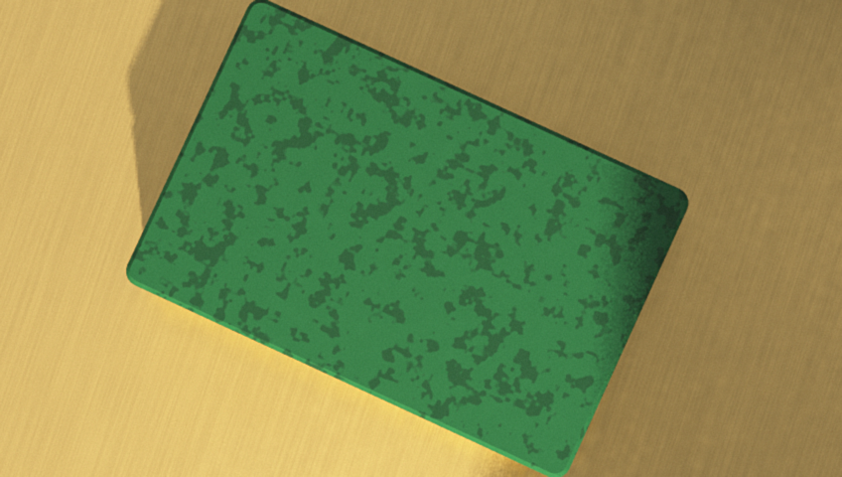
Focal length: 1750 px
Give the 3D distance separating the sponge located at (407, 238) and the point at (110, 20).
[A] 90 millimeters [B] 64 millimeters [C] 127 millimeters [D] 45 millimeters
A

What depth would a depth sensor at the camera report for the sponge located at (407, 238)?
[A] 1176 millimeters [B] 368 millimeters [C] 798 millimeters [D] 542 millimeters
B

depth of the point at (736, 391)
[A] 396 millimeters [B] 787 millimeters
A

please estimate depth for the point at (252, 171)
[A] 185 millimeters [B] 46 millimeters [C] 369 millimeters [D] 93 millimeters
C

